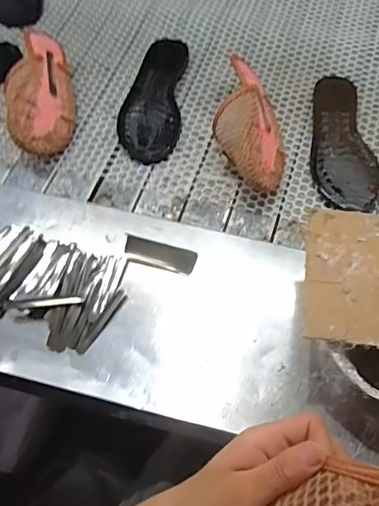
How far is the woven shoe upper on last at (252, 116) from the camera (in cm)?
65.7
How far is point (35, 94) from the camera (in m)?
0.66
